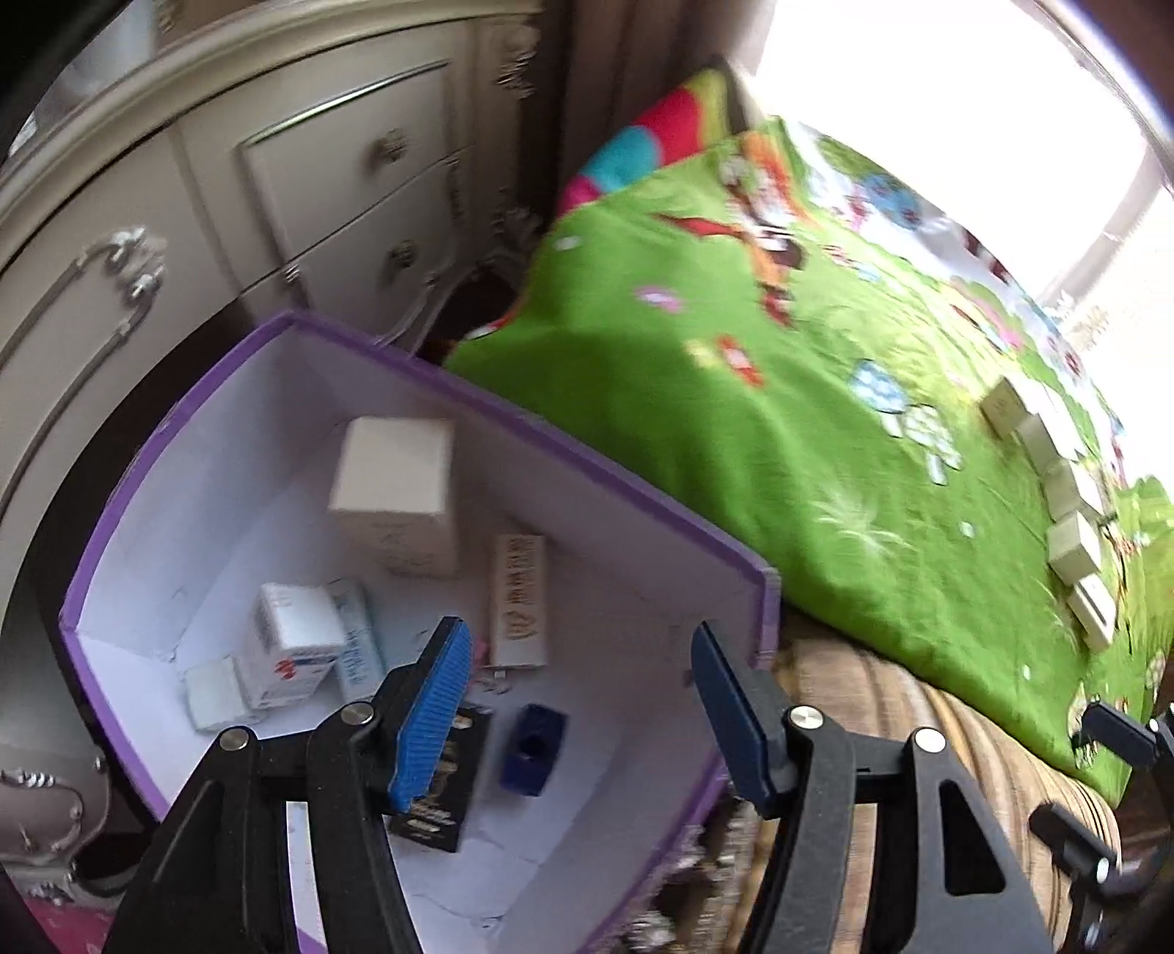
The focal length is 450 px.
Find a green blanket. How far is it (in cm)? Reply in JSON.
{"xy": [734, 412], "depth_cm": 18.7}
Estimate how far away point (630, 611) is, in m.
0.269
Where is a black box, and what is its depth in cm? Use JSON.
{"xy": [445, 793], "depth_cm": 18.6}
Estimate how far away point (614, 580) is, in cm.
27.0
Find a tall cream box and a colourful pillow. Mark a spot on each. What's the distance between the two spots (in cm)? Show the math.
Tall cream box: at (519, 602), depth ≈ 25.4 cm
Colourful pillow: at (646, 140), depth ≈ 22.5 cm
Difference across the image ≈ 30.8 cm
Depth difference = 25.4 − 22.5 = 2.9 cm
Total distance = √(difference across the image² + depth difference²) = √(30.8² + 2.9²) = 30.9 cm
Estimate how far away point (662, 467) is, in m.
0.183
